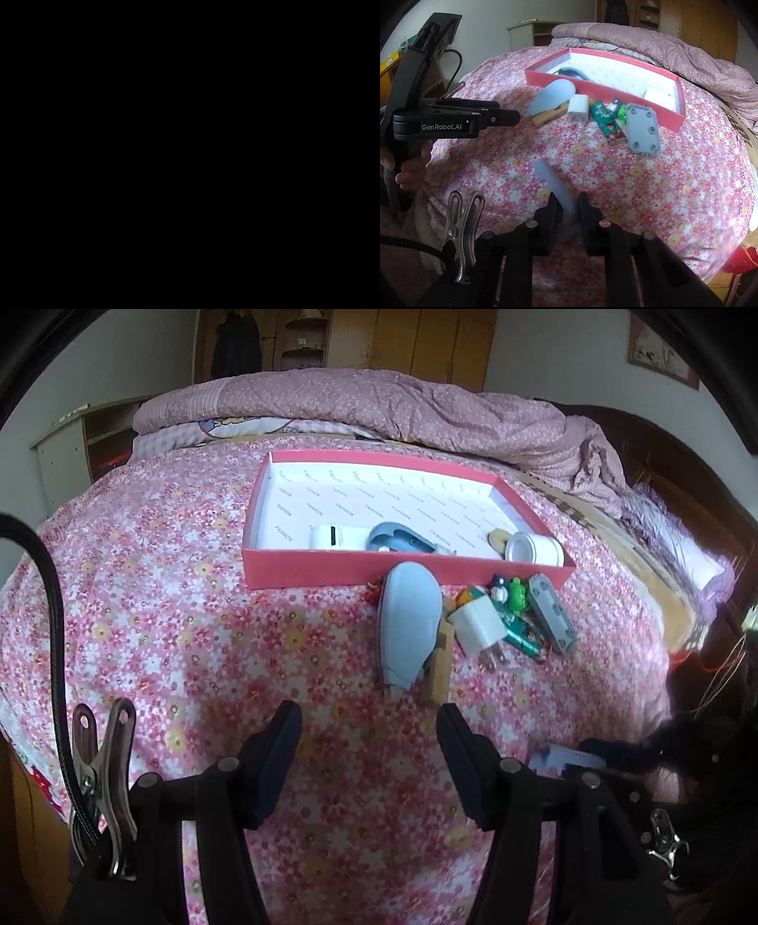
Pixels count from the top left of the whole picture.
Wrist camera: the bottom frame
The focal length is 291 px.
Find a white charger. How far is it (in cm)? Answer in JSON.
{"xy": [477, 626], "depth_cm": 16.0}
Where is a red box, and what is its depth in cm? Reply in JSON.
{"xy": [332, 575], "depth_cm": 18.0}
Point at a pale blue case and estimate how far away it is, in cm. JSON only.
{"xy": [407, 626], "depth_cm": 15.5}
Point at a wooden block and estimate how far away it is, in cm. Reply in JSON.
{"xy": [438, 669], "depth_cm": 15.5}
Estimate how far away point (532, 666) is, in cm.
18.0
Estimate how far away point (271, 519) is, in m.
0.22
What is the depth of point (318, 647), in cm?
16.1
